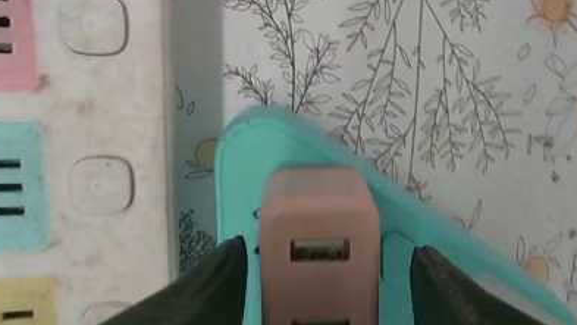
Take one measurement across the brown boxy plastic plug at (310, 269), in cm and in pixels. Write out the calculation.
Physical size ≈ 2.5 cm
Endpoints: (262, 269), (379, 269)
Size in the image = 379 - 262 = 117 px
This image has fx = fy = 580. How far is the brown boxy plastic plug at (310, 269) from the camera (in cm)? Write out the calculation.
Distance from the camera = focal length × physical size / size in the image = 580 × 2.5 / 117 = 12.4 cm
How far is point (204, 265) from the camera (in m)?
0.123
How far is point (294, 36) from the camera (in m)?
0.190
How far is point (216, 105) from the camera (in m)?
0.188
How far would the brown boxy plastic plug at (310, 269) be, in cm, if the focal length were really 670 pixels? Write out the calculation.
Distance from the camera = focal length × physical size / size in the image = 670 × 2.5 / 117 = 14.3 cm
